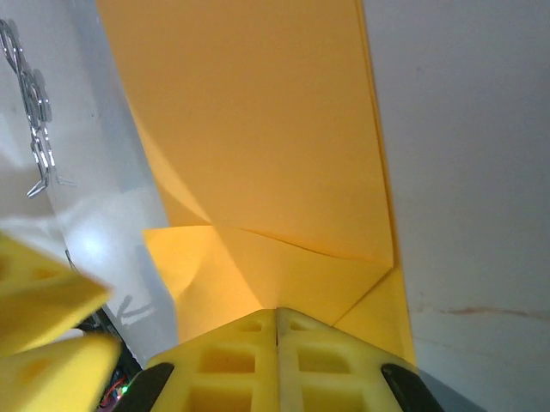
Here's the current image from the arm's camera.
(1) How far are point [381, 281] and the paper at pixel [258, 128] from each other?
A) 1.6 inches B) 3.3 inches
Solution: A) 1.6 inches
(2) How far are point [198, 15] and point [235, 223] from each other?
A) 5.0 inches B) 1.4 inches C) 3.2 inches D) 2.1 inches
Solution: D) 2.1 inches
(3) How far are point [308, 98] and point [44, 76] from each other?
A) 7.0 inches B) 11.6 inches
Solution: B) 11.6 inches
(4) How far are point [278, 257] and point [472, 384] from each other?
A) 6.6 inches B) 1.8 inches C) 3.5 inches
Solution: B) 1.8 inches
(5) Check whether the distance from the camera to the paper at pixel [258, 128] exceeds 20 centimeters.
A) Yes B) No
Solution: B) No
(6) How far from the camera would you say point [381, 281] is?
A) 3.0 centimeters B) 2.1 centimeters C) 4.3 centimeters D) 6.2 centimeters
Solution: D) 6.2 centimeters
